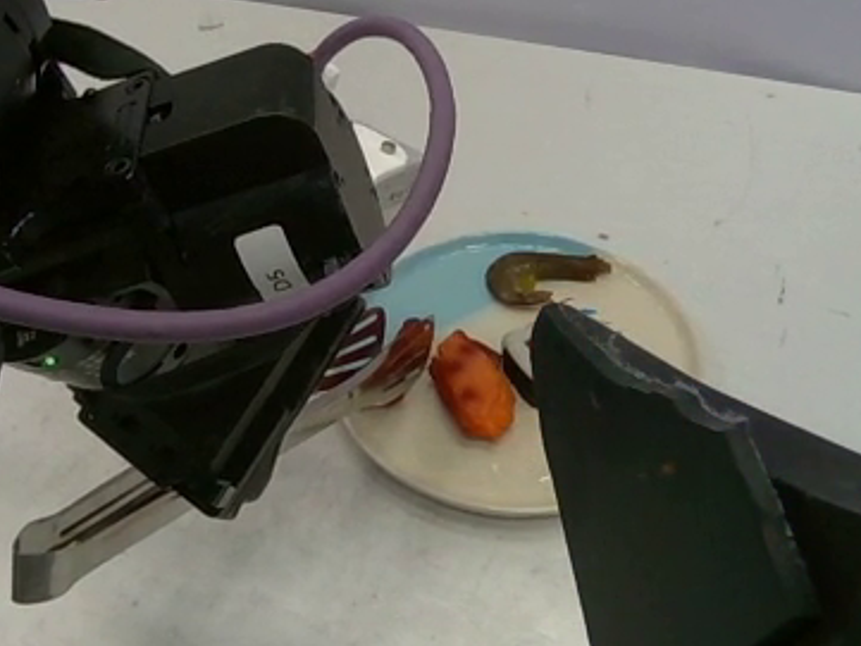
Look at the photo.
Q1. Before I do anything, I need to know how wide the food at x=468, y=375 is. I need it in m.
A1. Probably around 0.037 meters.

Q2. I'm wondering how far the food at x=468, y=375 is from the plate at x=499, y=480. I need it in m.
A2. I get 0.058 meters.

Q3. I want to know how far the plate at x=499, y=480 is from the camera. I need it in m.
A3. 0.486 meters, roughly.

